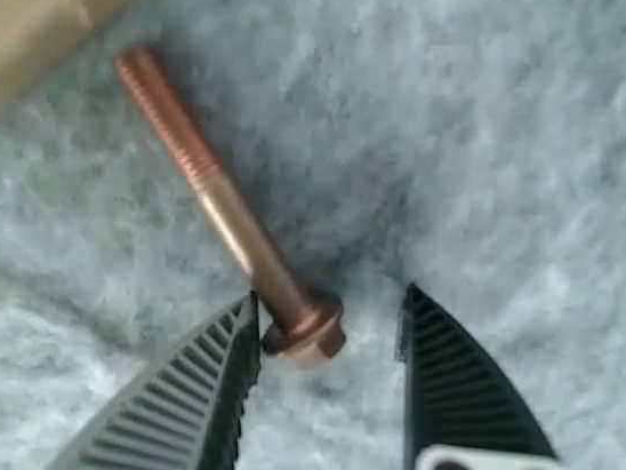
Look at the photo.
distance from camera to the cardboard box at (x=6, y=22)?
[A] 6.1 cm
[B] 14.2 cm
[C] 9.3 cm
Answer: [C]
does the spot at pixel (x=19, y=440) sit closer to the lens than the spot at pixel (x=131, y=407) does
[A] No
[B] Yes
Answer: [A]
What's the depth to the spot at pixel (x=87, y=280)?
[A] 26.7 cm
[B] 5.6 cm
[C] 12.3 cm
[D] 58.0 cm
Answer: [C]
